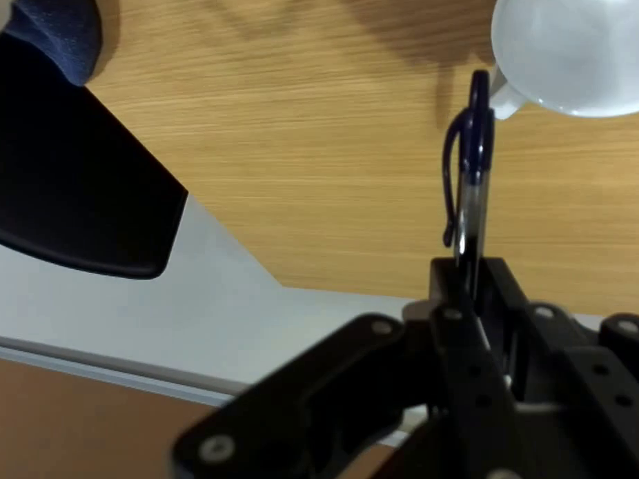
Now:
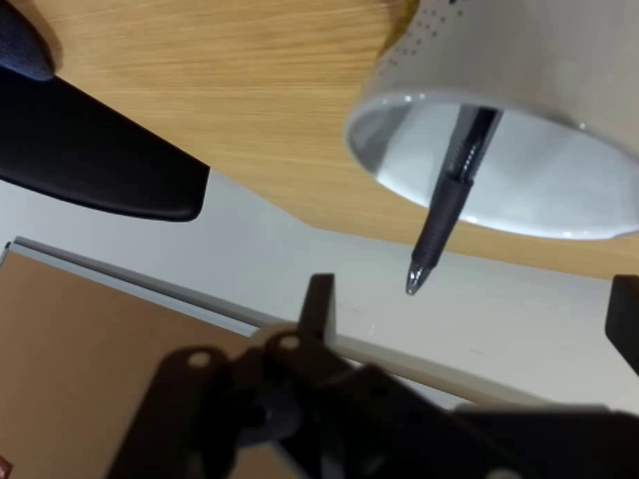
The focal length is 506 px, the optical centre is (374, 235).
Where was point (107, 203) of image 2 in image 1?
[68, 253]
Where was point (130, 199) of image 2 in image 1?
[92, 250]
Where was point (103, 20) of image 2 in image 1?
[185, 10]
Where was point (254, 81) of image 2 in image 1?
[308, 77]
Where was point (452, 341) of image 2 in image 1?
hidden
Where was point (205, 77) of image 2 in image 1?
[258, 76]
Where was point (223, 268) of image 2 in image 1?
[177, 336]
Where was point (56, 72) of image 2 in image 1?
[89, 81]
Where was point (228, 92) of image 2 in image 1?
[274, 94]
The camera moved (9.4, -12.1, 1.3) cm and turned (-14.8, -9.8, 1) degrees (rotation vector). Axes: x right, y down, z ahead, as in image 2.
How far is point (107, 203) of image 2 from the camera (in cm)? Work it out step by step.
Same point in image 1: (68, 253)
Lens distortion: small
With the camera's turn undone = (68, 253) rotated by (14.8, 9.8, -1) degrees = (170, 128)
Disparity in y = 128 - 203 = -75 px
Pixels from centre = 128 - 235 = -107 px
Depth = (focal length · move down - pixels from centre · move ahead) / disparity = (506 · (-12.1) - (-107) · 1.3) / (-75) = (-6122.6 - (-139.1)) / (-75) = -5983.5 / (-75) = 79.8 cm
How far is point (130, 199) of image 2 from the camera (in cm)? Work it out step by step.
Same point in image 1: (92, 250)
Lens distortion: small
With the camera's turn undone = (92, 250) rotated by (14.8, 9.8, -1) degrees = (191, 125)
Disparity in y = 125 - 199 = -74 px
Pixels from centre = 125 - 235 = -110 px
Depth = (focal length · move down - pixels from centre · move ahead) / disparity = (506 · (-12.1) - (-110) · 1.3) / (-74) = (-6122.6 - (-143)) / (-74) = -5979.6 / (-74) = 80.8 cm
